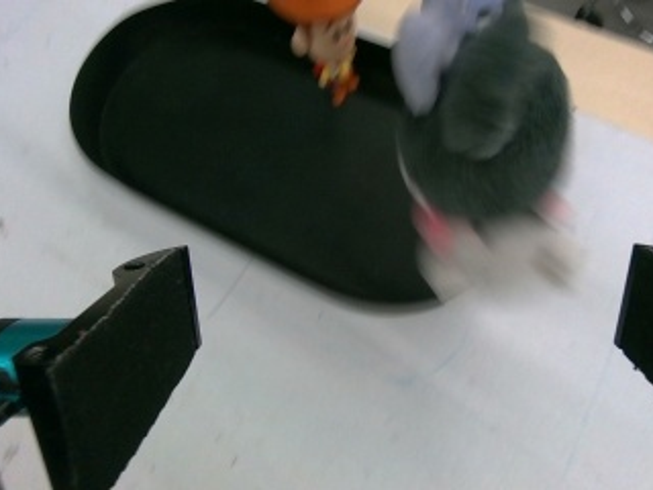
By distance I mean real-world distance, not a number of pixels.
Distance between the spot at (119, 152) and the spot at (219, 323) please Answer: Approximately 14.2 centimeters
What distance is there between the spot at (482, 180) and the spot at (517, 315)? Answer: Approximately 11.3 centimeters
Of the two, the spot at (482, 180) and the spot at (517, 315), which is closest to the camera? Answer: The spot at (482, 180)
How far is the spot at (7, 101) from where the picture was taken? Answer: Approximately 34.5 centimeters
